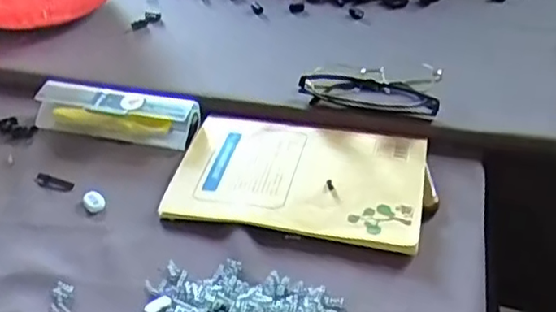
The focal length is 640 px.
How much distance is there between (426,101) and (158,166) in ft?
0.83

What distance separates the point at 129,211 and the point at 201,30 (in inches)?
13.60

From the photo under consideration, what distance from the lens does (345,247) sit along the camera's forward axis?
49.7 cm

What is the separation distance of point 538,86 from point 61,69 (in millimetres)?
550

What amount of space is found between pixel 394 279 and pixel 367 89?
212mm

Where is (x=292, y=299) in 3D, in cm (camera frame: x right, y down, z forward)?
(1.0, 10.0, 44.9)

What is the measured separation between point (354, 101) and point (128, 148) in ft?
0.72

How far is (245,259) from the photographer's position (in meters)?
0.48

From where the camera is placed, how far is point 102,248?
0.51 metres

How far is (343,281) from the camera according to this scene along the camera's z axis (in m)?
0.47

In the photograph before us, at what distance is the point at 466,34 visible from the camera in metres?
0.76

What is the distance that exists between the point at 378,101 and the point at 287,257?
0.20 m

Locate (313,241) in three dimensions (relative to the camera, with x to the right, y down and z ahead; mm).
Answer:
(27, 67, 500)

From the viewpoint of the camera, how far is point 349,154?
57.0cm

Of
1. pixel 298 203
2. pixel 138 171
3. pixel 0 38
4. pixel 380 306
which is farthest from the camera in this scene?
pixel 0 38

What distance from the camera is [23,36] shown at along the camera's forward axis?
76.3 cm

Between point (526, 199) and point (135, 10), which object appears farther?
point (135, 10)

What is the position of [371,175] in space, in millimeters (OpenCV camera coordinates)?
(80, 16, 549)

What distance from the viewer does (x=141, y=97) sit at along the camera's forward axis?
0.61 meters

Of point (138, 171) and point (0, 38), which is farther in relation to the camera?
point (0, 38)

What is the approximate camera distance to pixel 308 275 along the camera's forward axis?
0.47m

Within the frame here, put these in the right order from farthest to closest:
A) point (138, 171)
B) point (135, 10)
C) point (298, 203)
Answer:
point (135, 10) → point (138, 171) → point (298, 203)
